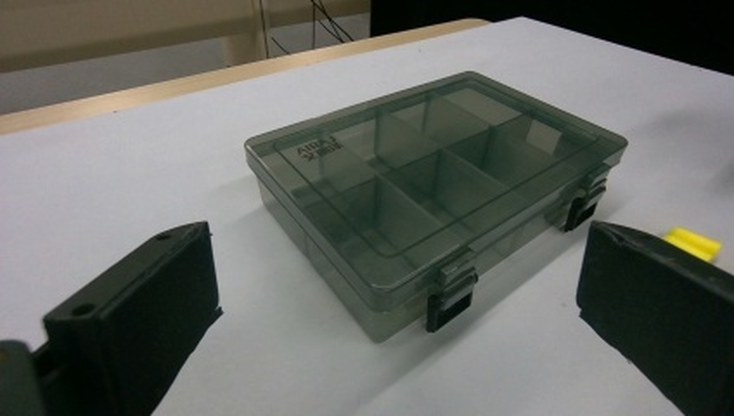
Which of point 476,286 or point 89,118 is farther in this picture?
point 89,118

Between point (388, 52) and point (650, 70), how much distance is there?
320 millimetres

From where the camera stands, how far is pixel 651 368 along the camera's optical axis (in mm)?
70

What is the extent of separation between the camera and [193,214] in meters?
0.241

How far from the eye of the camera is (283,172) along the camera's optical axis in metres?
0.209

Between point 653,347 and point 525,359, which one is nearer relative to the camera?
point 653,347

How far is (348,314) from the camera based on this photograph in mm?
190

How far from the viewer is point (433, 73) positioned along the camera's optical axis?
0.428 m

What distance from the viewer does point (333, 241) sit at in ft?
0.553

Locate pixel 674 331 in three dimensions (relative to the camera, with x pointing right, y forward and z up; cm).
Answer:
(5.4, 6.5, -2.2)

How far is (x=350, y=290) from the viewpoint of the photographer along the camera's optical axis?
0.177 m

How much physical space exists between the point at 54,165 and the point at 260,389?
243 millimetres

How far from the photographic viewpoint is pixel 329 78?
1.335 ft

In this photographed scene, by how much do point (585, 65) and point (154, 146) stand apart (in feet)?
1.600

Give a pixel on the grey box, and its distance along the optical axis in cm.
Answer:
(433, 186), 24.4 cm

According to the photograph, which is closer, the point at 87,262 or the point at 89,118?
the point at 87,262

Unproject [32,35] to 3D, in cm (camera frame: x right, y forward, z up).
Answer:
(-111.8, 124.9, 57.8)
